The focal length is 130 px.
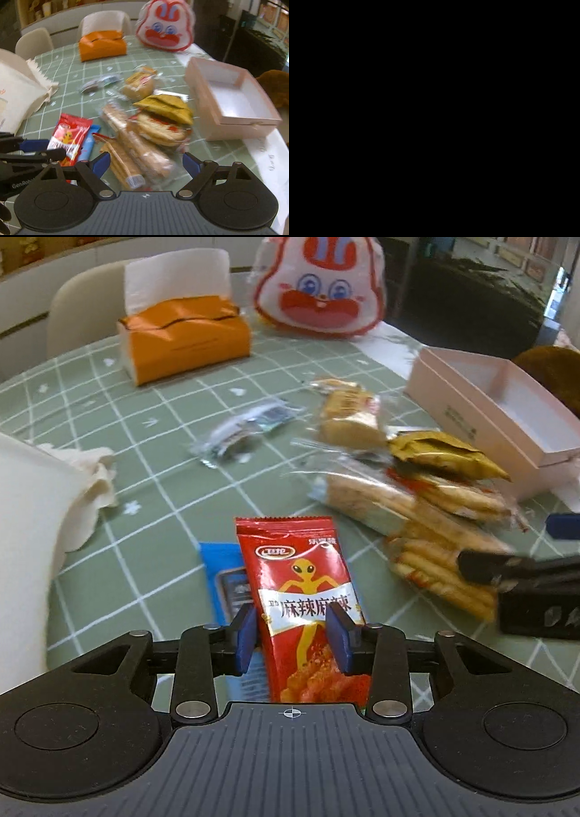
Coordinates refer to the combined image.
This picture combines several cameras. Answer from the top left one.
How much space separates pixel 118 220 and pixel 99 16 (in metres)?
0.48

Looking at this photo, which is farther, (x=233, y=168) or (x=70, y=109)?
(x=70, y=109)

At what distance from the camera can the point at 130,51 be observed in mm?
422

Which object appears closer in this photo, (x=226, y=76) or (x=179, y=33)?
(x=226, y=76)

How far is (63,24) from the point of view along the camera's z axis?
74.7 cm

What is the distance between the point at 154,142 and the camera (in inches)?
7.32

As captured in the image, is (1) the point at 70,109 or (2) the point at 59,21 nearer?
(1) the point at 70,109

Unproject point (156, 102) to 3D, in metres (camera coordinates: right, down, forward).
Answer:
(0.019, -0.030, 0.221)

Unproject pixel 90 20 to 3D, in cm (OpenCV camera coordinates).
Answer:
(-17.7, -32.2, 32.0)

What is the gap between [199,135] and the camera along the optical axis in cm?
23.1

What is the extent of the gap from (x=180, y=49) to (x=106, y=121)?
38.3 cm

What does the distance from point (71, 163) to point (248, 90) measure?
0.46 m

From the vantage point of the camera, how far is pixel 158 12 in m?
0.34

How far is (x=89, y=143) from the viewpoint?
198mm

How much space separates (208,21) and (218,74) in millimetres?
2241

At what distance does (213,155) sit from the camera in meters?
0.21

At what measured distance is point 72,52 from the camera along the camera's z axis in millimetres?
419
